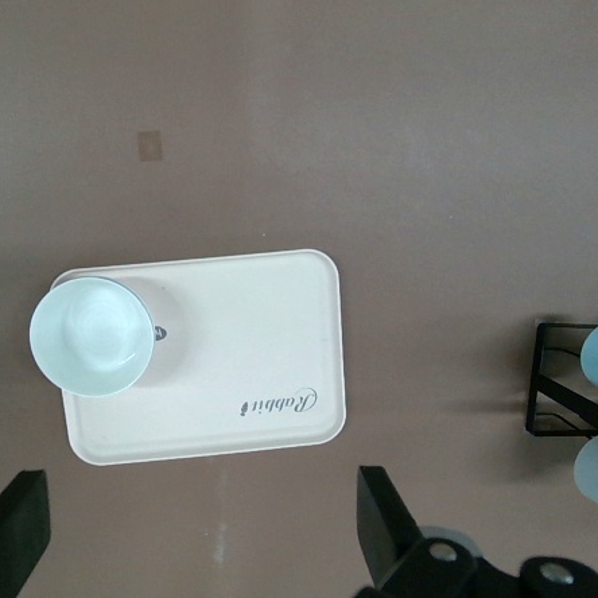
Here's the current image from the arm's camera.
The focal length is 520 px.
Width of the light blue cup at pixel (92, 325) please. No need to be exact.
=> approx. 12 centimetres
